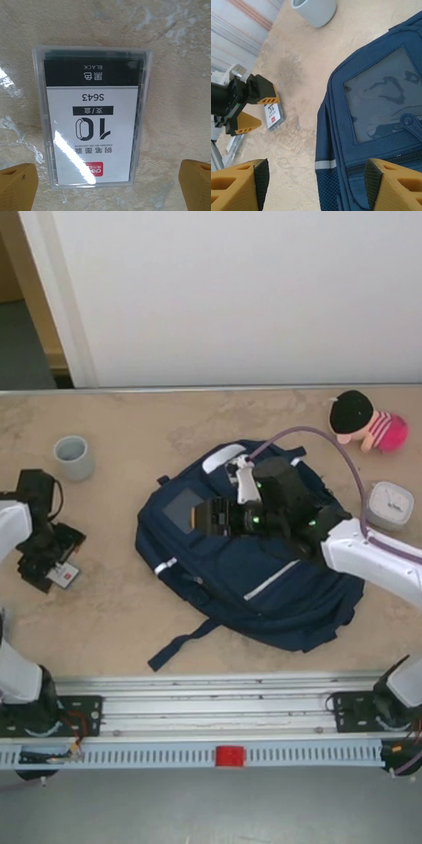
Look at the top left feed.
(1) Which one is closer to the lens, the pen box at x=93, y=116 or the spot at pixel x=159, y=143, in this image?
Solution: the pen box at x=93, y=116
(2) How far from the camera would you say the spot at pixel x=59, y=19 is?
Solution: ~3.2 inches
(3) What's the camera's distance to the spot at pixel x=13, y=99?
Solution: ~3.8 inches
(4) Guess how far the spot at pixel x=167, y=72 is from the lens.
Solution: ~3.8 inches
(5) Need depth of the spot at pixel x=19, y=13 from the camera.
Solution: ~3.1 inches
